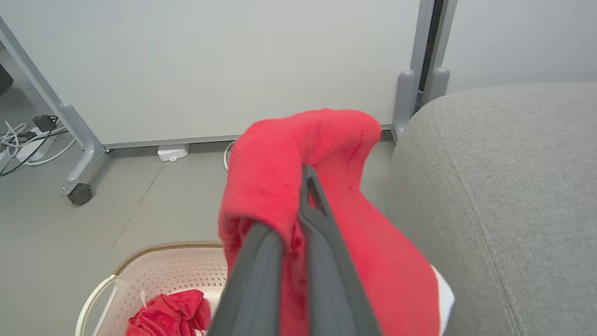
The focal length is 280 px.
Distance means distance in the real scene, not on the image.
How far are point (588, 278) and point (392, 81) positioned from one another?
579 mm

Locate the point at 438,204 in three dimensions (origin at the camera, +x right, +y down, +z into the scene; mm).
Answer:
(157, 41, 310)

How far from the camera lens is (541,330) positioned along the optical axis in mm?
190

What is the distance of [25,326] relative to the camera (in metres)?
0.570

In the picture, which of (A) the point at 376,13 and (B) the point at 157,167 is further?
(B) the point at 157,167

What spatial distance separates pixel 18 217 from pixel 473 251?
45.43 inches

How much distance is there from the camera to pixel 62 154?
3.312 ft

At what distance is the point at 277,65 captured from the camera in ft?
2.202

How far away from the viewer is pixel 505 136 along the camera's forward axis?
0.310 metres

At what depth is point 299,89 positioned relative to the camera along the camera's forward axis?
0.715 m

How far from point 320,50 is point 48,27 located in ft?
2.132

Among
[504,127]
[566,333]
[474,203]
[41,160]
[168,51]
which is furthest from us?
[41,160]

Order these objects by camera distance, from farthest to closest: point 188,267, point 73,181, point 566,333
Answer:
point 73,181 → point 188,267 → point 566,333

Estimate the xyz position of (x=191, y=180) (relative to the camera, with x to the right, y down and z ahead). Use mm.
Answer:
(-321, 38, 829)

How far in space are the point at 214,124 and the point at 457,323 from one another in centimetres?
73.7

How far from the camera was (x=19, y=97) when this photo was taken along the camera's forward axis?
1.469m

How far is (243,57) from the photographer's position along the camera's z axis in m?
0.659

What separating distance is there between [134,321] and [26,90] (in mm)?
1822

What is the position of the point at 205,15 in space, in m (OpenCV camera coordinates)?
(-0.206, -0.337, 0.593)

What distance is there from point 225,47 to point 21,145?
40.43 inches

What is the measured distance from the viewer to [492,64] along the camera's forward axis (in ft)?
2.109

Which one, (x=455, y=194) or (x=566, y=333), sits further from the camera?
(x=455, y=194)

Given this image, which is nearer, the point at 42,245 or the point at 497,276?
the point at 497,276
